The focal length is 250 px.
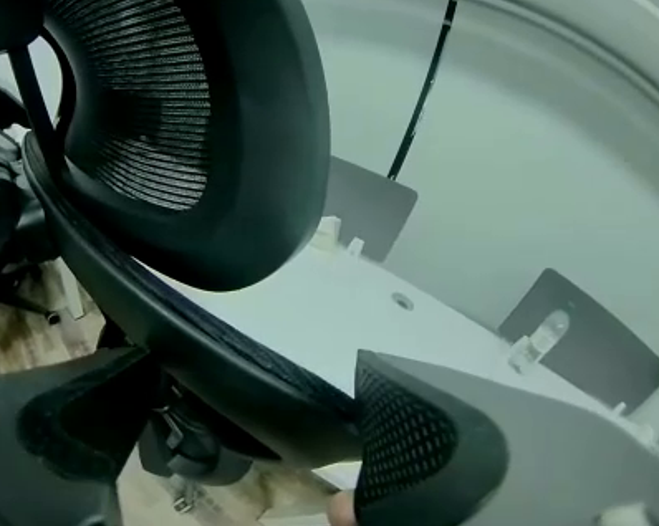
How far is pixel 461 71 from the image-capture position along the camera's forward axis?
73.1 centimetres

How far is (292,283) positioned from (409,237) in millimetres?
629

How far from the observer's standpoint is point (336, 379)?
40.8 centimetres

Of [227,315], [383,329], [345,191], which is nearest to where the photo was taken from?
[227,315]

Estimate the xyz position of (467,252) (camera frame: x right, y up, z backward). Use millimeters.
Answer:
(530, 32, -963)

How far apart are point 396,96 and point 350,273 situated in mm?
675

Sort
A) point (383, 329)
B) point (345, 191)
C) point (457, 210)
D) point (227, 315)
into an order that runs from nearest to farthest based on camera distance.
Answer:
1. point (227, 315)
2. point (383, 329)
3. point (345, 191)
4. point (457, 210)

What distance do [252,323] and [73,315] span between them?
1110 mm

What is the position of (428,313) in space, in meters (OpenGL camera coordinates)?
(0.263, -0.134, -0.684)

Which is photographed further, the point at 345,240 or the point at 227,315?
the point at 345,240

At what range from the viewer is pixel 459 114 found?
79.4cm

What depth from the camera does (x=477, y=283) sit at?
99.0cm

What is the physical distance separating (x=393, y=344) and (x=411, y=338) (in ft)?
0.212

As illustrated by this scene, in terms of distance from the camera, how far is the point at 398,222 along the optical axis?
0.717 m

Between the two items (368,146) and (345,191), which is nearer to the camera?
(345,191)

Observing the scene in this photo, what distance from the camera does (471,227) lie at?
0.927 metres

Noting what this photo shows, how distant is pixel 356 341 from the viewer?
497mm

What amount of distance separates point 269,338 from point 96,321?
3.489 ft

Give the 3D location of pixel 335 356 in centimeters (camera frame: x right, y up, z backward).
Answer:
(1.4, -16.5, -44.5)

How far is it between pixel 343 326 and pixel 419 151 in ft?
2.349

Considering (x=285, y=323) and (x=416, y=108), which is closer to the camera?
(x=285, y=323)

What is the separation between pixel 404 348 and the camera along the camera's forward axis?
1.755 feet

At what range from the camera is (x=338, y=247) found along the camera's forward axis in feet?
2.593
